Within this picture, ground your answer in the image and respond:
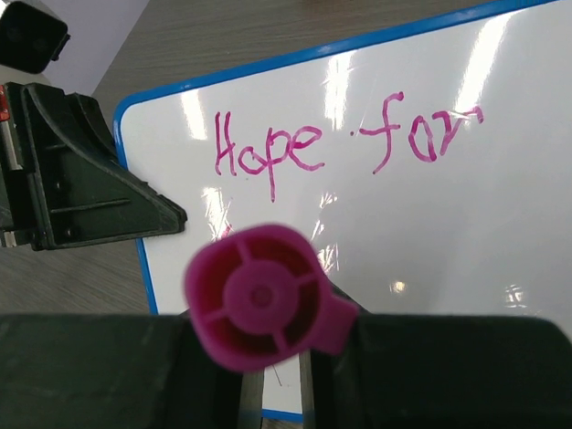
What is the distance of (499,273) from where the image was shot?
0.532 feet

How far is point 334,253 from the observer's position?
190mm

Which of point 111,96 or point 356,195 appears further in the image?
point 111,96

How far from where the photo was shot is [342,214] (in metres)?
0.186

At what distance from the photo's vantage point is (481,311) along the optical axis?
0.547ft

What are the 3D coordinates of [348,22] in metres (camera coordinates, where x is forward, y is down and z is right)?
(0.388, -0.210, 0.069)

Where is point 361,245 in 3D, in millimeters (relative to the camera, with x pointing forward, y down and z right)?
(184, 16, 39)

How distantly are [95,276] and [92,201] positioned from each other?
22.1cm

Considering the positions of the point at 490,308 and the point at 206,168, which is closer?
the point at 490,308

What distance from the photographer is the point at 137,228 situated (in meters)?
0.224

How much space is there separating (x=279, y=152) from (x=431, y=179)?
7.8 centimetres

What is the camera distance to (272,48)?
1.406ft

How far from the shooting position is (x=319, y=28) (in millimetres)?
406

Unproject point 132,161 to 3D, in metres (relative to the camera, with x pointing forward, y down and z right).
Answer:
(0.228, -0.034, -0.097)

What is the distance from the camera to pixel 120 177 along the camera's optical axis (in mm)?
220

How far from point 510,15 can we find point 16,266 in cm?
59.6

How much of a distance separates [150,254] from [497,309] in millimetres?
202

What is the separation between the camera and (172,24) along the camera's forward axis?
57.1 cm

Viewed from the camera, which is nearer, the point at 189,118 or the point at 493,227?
the point at 493,227

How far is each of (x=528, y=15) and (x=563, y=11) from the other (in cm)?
1.2

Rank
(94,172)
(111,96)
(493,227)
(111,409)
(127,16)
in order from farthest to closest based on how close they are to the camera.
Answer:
1. (127,16)
2. (111,96)
3. (94,172)
4. (493,227)
5. (111,409)

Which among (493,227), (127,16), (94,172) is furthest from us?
(127,16)

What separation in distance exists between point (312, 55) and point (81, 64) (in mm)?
604
